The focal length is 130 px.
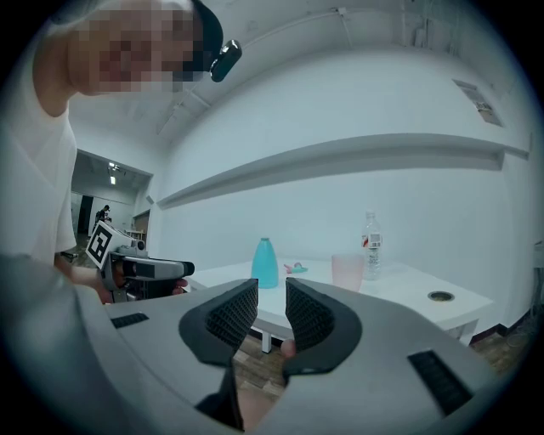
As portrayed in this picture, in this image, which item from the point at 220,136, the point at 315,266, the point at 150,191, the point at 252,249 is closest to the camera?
the point at 315,266

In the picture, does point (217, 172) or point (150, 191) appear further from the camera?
point (150, 191)

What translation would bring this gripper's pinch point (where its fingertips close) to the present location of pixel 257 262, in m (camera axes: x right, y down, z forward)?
(-0.028, 0.081, 0.238)

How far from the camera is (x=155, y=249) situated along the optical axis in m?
2.276

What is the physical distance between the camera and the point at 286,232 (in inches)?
35.84

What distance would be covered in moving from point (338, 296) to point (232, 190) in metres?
1.316

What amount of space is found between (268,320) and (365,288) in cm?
27.3

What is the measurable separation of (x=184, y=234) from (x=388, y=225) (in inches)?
89.25

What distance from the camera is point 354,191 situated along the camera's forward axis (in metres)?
0.721

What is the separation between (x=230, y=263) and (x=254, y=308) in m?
1.164

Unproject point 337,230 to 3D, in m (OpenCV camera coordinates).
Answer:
(0.419, 0.098, 0.741)

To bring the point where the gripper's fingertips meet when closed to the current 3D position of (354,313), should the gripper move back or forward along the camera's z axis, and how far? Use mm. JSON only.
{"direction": "back", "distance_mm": 54}

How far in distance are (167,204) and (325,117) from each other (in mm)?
3112

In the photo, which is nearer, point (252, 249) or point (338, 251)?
point (338, 251)

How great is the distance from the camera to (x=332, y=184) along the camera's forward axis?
0.797 metres

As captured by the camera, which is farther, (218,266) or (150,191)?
(150,191)

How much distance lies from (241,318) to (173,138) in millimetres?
4082

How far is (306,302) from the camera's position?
0.082 meters

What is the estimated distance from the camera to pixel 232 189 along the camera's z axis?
1.284 m

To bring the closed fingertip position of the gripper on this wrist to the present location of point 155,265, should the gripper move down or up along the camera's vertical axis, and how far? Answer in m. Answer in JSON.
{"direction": "down", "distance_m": 0.020}

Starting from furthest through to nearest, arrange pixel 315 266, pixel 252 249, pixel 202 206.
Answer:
1. pixel 202 206
2. pixel 252 249
3. pixel 315 266

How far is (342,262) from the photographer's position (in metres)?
0.241

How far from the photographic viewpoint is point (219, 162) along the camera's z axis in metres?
1.226

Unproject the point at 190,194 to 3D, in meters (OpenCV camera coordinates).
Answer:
(-1.195, -0.304, 1.762)

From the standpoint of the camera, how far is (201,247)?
1.413 meters

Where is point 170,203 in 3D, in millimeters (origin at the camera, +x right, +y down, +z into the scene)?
(-2017, -234, 2231)

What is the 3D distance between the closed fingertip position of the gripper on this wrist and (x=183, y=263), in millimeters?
141
